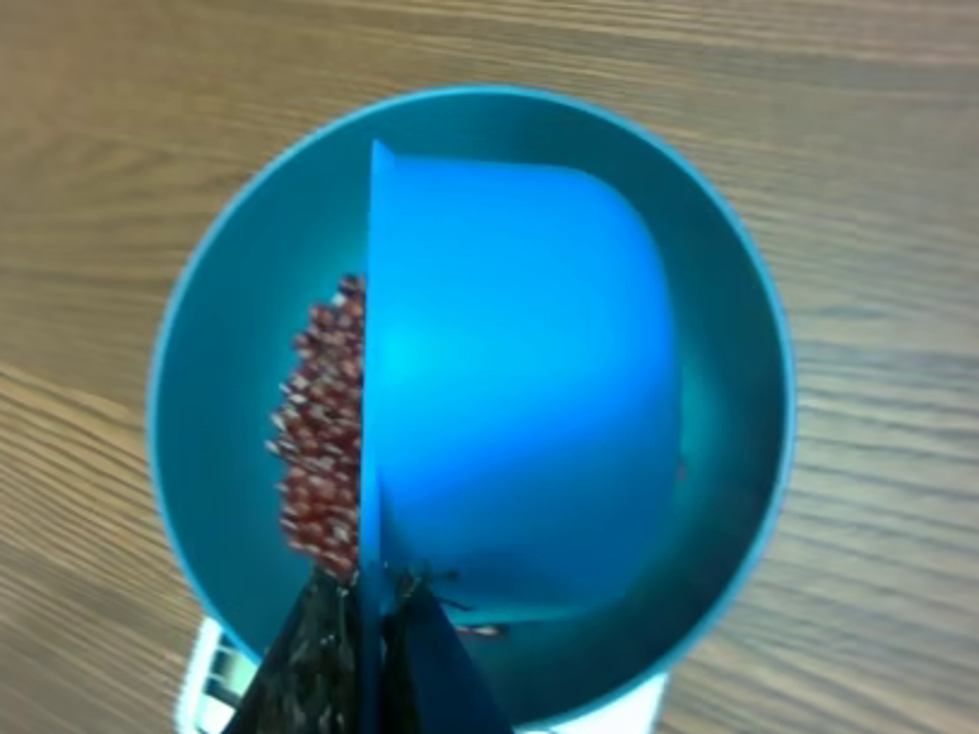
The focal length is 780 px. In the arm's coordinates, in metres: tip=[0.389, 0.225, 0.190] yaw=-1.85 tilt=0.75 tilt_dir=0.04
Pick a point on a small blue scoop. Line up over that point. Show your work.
Small blue scoop: at (520, 388)
Going straight down, the gripper lands at: (541, 576)
Offset right in the image ≈ 0.017 m (measured parallel to the ground, though from here the point appears left of the landing spot)
Offset up in the image ≈ 0.029 m
Image right, in the arm's axes = (cos(yaw), sin(yaw)) = (cos(-1.85), sin(-1.85)) = (-0.276, -0.961)
Image up, in the arm's axes = (-sin(yaw), cos(yaw)) = (0.961, -0.276)
Move = offset right * image right + offset up * image up = 0.017 * (-0.276, -0.961) + 0.029 * (0.961, -0.276) = (0.023, -0.024) m
Goal = tip + move = (0.389, 0.225) + (0.023, -0.024) = (0.412, 0.201) m
Distance to move = sqrt(0.023^2 + (-0.024)^2) = 0.033 m
Lined up before the move (within 0.02 m)? 0.033 >= 0.02, so no
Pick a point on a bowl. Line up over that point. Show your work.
Bowl: at (285, 241)
Going straight down, the gripper lands at: (541, 576)
Offset right in the image ≈ -0.068 m
Offset up in the image ≈ 0.102 m
Image right, in the arm's axes = (cos(yaw), sin(yaw)) = (cos(-1.85), sin(-1.85)) = (-0.276, -0.961)
Image up, in the arm's axes = (-sin(yaw), cos(yaw)) = (0.961, -0.276)
Move = offset right * image right + offset up * image up = -0.068 * (-0.276, -0.961) + 0.102 * (0.961, -0.276) = (0.117, 0.037) m
Goal = tip + move = (0.389, 0.225) + (0.117, 0.037) = (0.506, 0.262) m
Distance to move = sqrt(0.117^2 + 0.037^2) = 0.123 m
Lined up before the move (within 0.02 m)? 0.123 >= 0.02, so no
